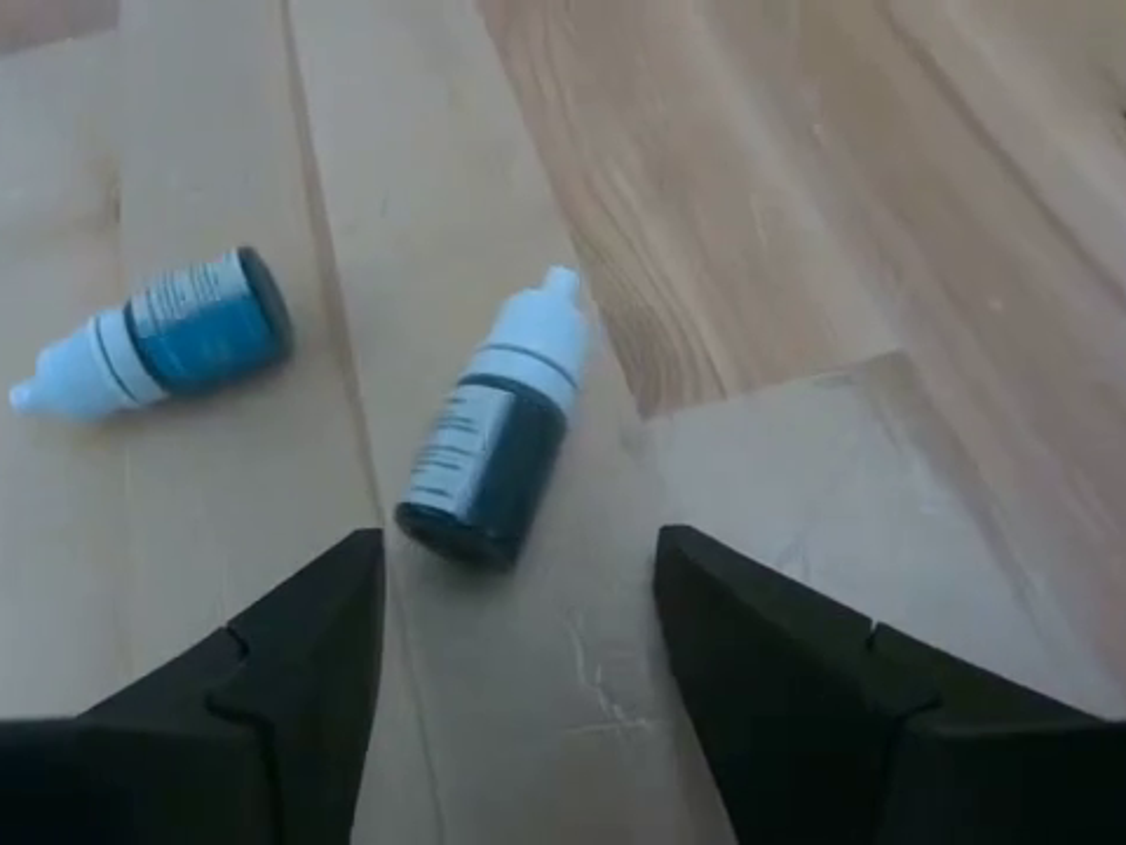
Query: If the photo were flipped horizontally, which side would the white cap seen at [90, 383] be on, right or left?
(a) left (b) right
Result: b
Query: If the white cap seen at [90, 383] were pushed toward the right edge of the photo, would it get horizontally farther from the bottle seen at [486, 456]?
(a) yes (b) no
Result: b
